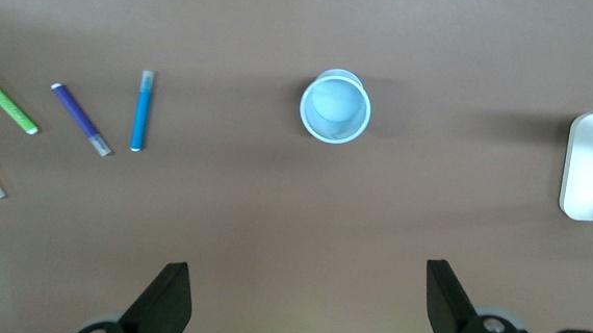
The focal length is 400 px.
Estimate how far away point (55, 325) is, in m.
0.736
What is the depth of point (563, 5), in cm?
56.7
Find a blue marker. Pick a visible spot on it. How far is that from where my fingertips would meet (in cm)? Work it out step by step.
Where the fingertips would meet: pixel (308, 267), depth ≈ 16.4 cm
Blue marker: pixel (149, 75), depth ≈ 61.9 cm
Ahead = object depth - fingertip depth = 61.9 - 16.4 = 45.5 cm
Right of the fingertips ≈ -27.7 cm
Down from the fingertips ≈ -13.1 cm
Straight-line distance = √(ahead² + right² + down²) = √(45.5² + (-27.7)² + (-13.1)²) = 54.9 cm
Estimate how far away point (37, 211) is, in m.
0.685
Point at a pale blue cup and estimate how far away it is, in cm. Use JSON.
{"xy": [336, 101], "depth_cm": 60.6}
